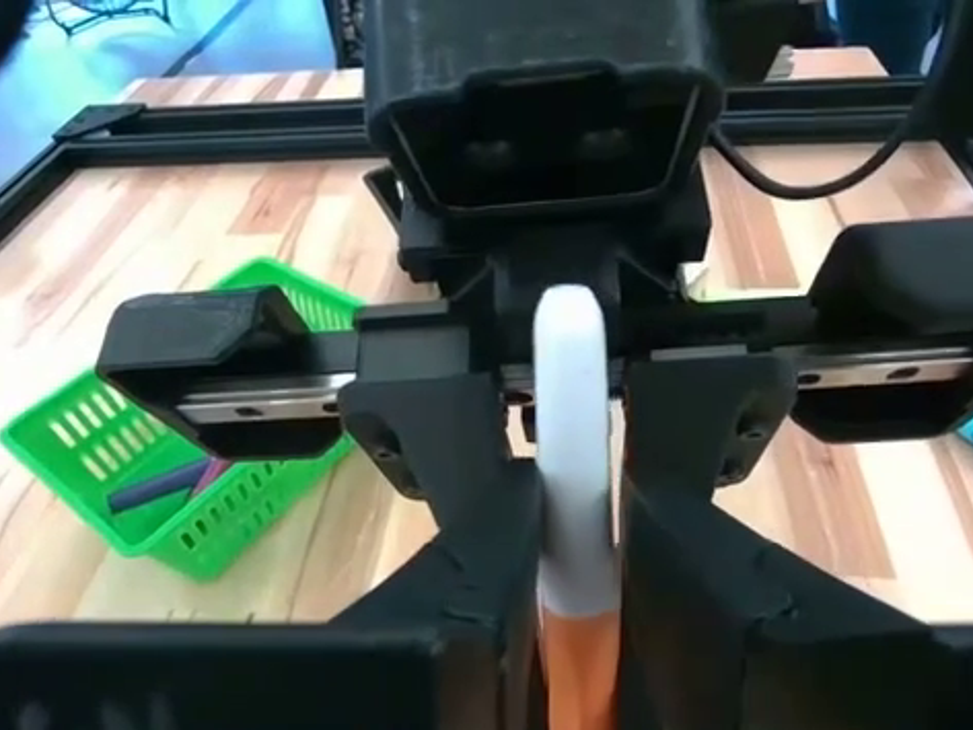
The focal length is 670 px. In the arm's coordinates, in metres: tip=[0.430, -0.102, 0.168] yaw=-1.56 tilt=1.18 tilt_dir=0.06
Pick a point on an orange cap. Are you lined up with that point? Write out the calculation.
Orange cap: at (581, 675)
Where the gripper would land, going straight down: (584, 492)
Error right in the image ≈ -0.003 m
Error up in the image ≈ -0.023 m
Image right, in the arm's axes = (cos(yaw), sin(yaw)) = (cos(-1.56), sin(-1.56)) = (0.011, -1.000)
Image up, in the arm's axes = (-sin(yaw), cos(yaw)) = (1.000, 0.011)
Move = error right * image right + error up * image up = -0.003 * (0.011, -1.000) + (-0.023) * (1.000, 0.011) = (-0.023, 0.003) m
New position = tip + move = (0.430, -0.102) + (-0.023, 0.003) = (0.407, -0.099) m
Length of the move = sqrt((-0.023)^2 + 0.003^2) = 0.023 m
Lined up (within 0.02 m)? 0.023 >= 0.02, so no
